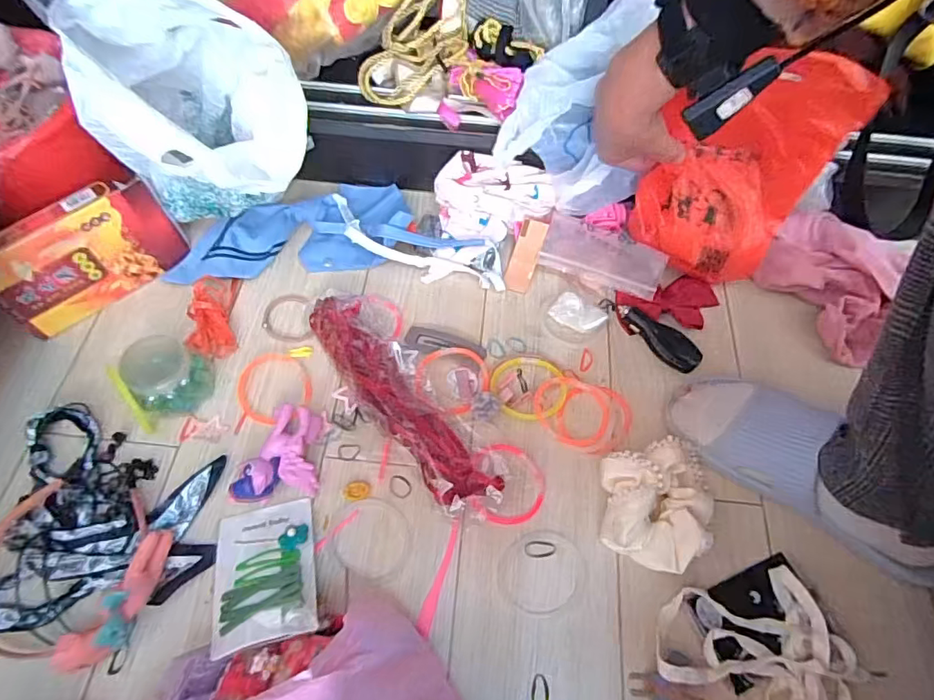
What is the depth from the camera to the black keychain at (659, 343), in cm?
53.8
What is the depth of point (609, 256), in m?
0.554
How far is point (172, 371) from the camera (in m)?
0.456
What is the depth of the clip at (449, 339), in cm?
53.2
